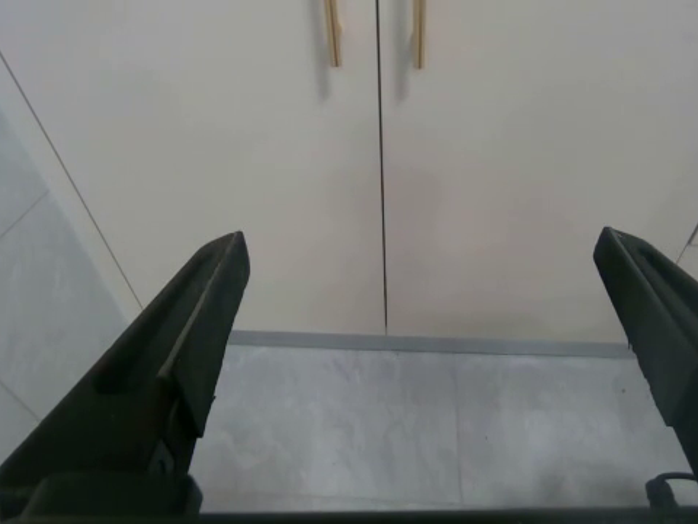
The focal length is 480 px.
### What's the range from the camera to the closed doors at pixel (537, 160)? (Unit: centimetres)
53.4 cm

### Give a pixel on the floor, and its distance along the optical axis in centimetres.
(391, 435), 76.9 cm

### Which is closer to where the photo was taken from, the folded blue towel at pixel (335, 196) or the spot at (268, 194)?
no folded blue towel in this image

